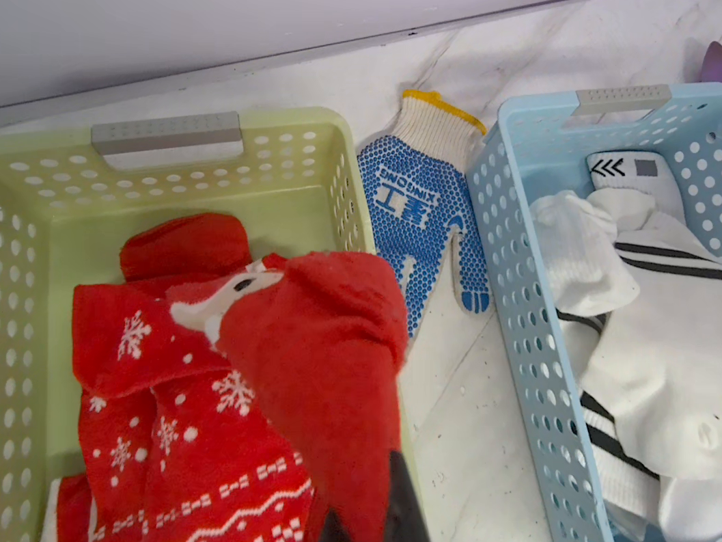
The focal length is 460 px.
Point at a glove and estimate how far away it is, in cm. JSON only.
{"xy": [414, 162], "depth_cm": 36.8}
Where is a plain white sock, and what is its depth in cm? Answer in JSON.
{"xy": [591, 284], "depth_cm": 29.6}
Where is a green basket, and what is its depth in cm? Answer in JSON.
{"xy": [45, 213], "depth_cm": 30.1}
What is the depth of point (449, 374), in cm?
32.9
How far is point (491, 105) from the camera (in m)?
0.41
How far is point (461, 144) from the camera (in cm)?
37.9
